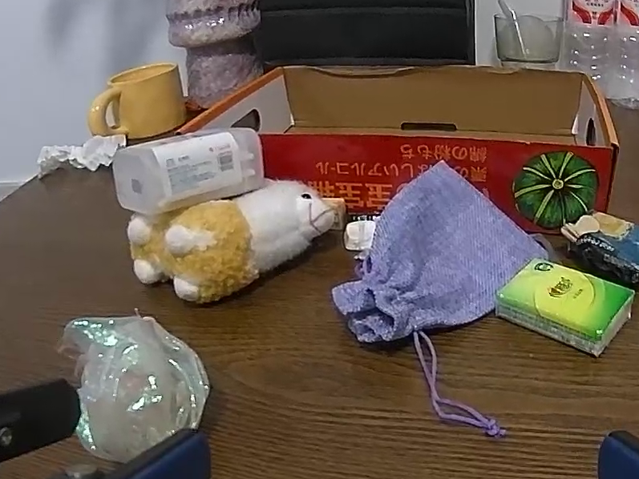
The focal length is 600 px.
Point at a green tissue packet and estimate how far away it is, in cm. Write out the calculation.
Location: (566, 306)
Endpoints: (508, 281), (622, 326)
Size in the image = sqrt((622 - 508)^2 + (326 - 281)^2) = 123 px
Physical size ≈ 7.0 cm
Depth = focal length * physical size / size in the image = 600 * 7.0 / 123 = 34.1 cm
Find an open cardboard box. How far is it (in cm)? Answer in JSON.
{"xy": [365, 154], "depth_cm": 41.3}
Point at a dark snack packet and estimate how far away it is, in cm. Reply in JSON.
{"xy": [618, 242], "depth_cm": 36.9}
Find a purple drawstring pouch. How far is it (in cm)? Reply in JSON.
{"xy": [438, 262], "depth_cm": 35.2}
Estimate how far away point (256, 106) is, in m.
0.561
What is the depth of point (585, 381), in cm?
30.0
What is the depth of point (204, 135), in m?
0.353
